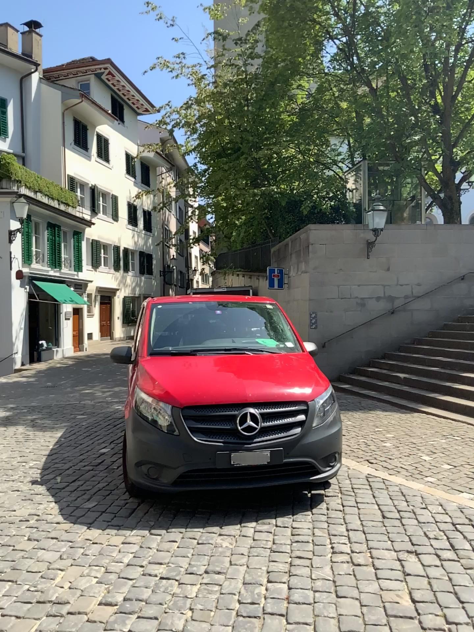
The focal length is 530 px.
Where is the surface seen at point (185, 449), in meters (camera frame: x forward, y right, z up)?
(4.08, -0.41, -1.05)

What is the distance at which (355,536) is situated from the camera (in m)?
3.62

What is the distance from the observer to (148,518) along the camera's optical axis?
4.09 m

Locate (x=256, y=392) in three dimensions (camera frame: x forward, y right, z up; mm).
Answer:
(4082, 146, -609)

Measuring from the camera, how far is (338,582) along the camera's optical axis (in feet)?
9.88

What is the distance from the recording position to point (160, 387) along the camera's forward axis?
13.9 feet

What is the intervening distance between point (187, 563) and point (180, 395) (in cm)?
125

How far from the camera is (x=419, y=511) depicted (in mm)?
4070

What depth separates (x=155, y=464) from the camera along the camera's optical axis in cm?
430

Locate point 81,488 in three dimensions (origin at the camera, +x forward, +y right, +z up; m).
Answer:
(4.62, -1.38, -1.53)

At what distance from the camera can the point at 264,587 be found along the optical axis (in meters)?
2.97

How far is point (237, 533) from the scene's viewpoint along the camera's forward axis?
3.77 m

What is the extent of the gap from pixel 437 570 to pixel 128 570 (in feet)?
6.11

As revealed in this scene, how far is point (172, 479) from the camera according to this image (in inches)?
170
